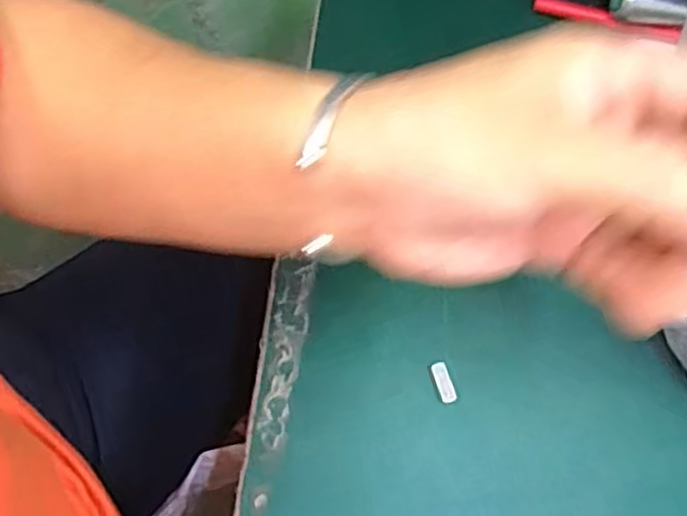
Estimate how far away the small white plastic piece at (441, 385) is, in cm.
35.2
